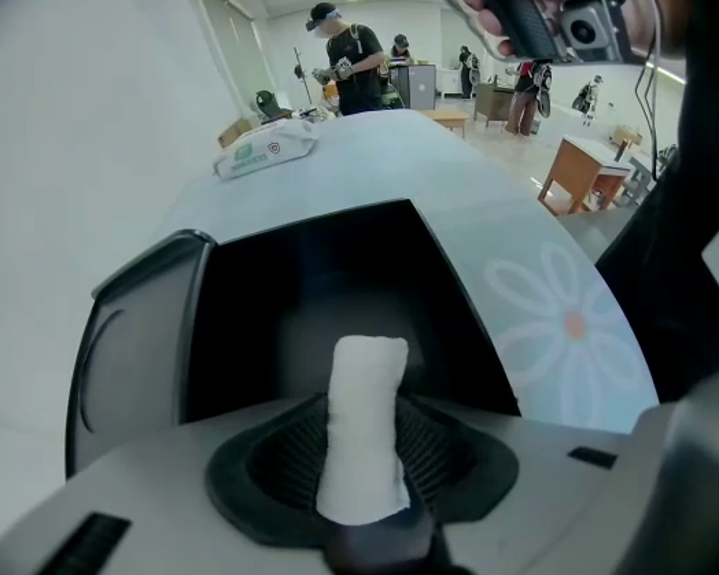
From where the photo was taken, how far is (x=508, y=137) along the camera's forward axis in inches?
84.01

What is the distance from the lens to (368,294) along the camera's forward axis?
5.99 inches

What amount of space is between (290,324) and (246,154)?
0.317 metres

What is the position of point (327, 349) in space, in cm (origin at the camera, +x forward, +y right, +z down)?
(13.5, -2.2, 4.2)

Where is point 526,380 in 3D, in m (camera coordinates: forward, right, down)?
(0.103, 0.105, 0.058)

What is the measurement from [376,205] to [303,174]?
0.701 ft

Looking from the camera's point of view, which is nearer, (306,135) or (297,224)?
(297,224)

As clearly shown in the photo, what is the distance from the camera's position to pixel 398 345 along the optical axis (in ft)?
0.341

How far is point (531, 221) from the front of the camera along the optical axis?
0.569ft

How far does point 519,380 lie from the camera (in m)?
0.104

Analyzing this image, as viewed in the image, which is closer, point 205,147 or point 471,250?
point 471,250

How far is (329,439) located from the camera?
90mm

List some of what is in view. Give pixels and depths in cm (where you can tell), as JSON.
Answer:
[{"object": "white roll", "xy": [365, 419]}, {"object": "dark box", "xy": [313, 290], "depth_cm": 15.9}]

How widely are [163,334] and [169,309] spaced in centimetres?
1.5

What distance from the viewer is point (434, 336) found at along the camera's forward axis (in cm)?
12.9

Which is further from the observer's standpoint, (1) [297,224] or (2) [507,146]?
(2) [507,146]

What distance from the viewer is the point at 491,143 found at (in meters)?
2.041

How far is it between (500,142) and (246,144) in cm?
313.6
